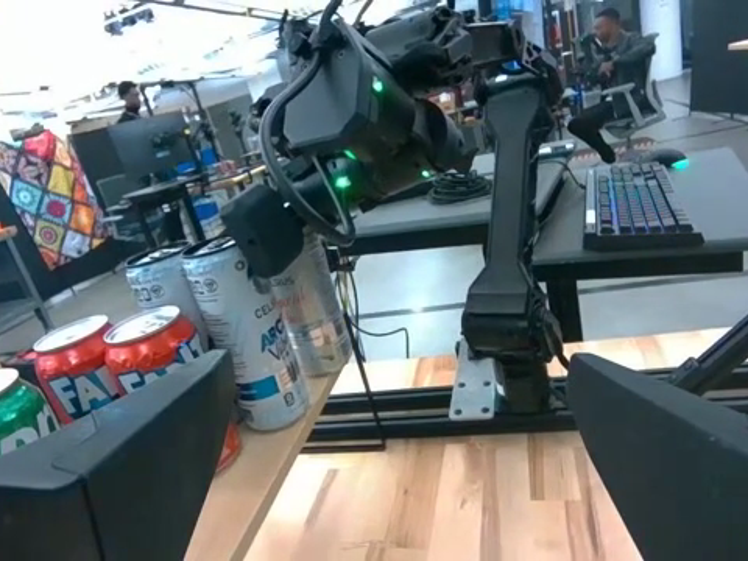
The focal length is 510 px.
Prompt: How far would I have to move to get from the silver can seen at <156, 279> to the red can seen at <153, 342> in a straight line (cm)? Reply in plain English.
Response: Measured point to point, the silver can seen at <156, 279> and the red can seen at <153, 342> are 6.2 centimeters apart.

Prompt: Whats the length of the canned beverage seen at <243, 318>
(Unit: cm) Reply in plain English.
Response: The actual length of the canned beverage seen at <243, 318> is close to 15.6 centimeters.

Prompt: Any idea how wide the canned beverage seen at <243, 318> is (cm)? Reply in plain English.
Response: The breadth of the canned beverage seen at <243, 318> is about 5.3 centimeters.

